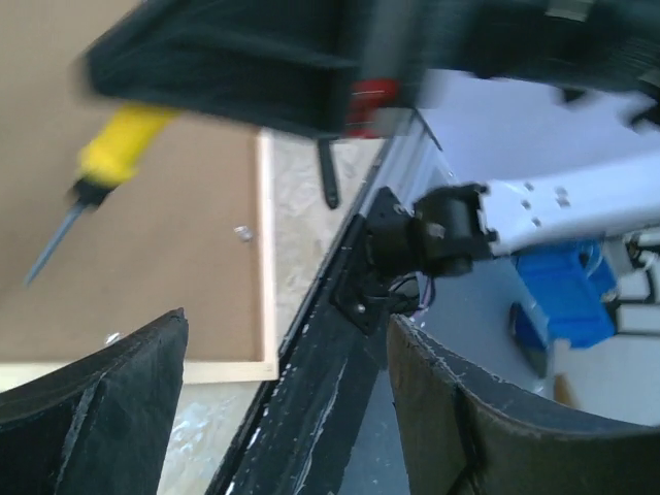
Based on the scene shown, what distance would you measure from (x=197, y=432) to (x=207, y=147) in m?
0.238

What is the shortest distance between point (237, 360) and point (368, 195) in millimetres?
283

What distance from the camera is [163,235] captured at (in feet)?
1.113

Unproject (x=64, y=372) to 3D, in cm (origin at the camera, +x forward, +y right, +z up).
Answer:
(8.9, -5.5, -2.6)

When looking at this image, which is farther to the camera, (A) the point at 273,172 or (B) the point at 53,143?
(A) the point at 273,172

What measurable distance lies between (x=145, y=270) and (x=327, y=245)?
0.210 m

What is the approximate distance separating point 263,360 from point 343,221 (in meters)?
0.203

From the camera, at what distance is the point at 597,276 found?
2.821 feet

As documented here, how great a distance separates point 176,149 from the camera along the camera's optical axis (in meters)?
0.367

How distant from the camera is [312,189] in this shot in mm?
489

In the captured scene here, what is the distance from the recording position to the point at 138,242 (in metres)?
0.322

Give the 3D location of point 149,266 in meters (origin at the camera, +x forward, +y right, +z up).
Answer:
(0.324, -0.135, -0.014)

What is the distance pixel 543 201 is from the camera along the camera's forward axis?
0.411m

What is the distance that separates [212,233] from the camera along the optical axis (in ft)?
1.232

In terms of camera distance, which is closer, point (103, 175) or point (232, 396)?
point (103, 175)

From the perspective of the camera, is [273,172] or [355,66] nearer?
[355,66]

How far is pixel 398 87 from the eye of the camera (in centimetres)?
13.7

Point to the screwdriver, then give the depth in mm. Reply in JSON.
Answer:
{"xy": [114, 150], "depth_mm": 150}
